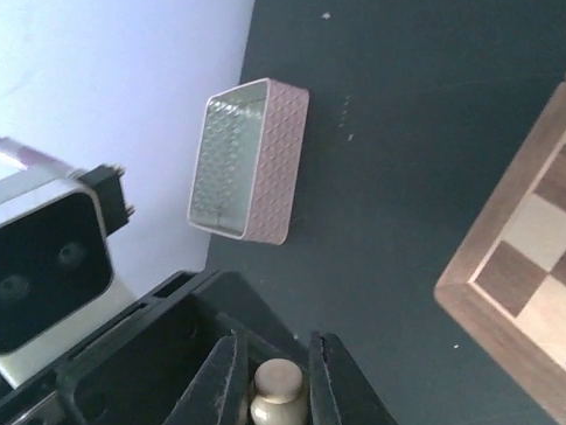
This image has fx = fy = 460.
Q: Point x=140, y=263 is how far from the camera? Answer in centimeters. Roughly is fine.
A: 70
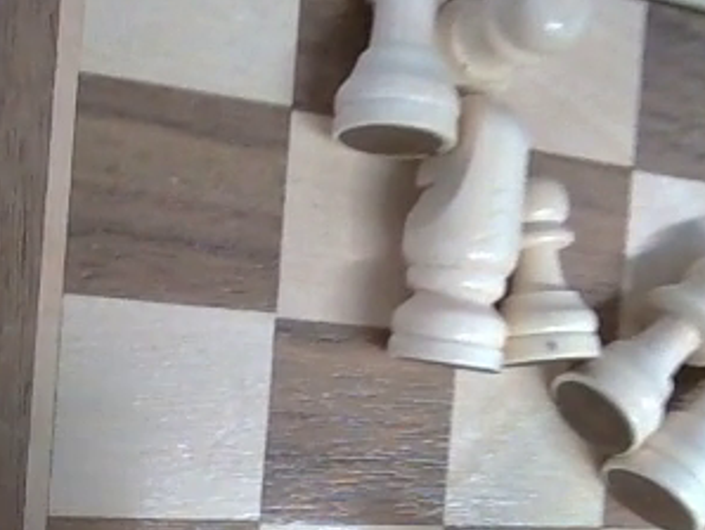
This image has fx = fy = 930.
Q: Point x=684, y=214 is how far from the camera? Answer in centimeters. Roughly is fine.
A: 17
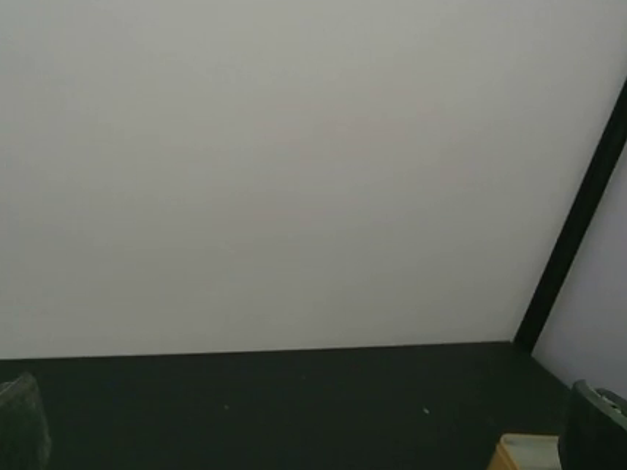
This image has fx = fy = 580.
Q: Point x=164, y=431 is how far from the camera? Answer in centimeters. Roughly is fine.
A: 65
